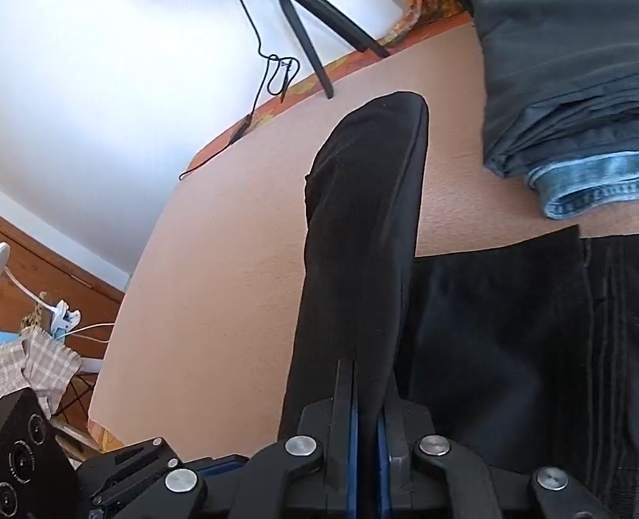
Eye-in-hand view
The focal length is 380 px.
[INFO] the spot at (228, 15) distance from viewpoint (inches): 20.0
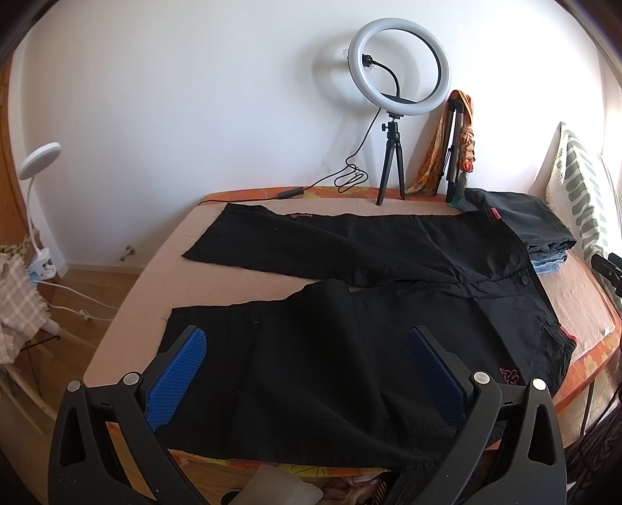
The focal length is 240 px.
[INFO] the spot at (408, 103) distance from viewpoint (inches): 16.9
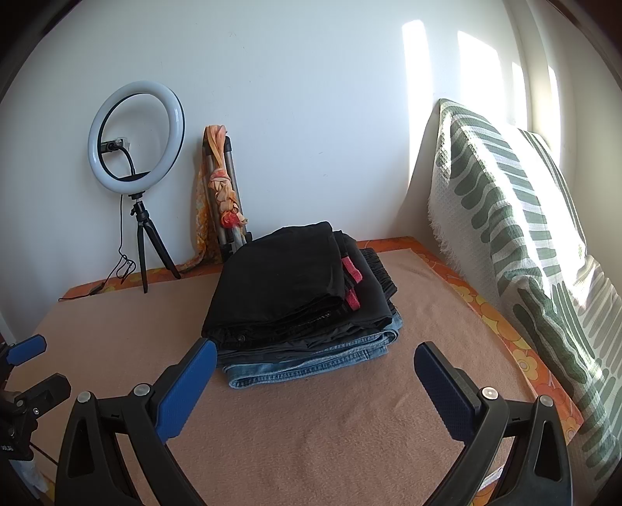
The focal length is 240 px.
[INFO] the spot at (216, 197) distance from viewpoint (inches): 16.4
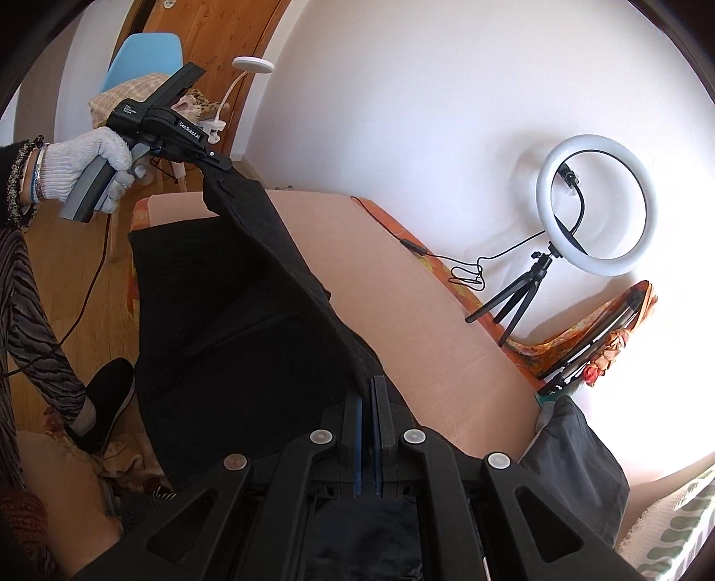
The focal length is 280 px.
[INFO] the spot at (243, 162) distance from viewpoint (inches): 54.4
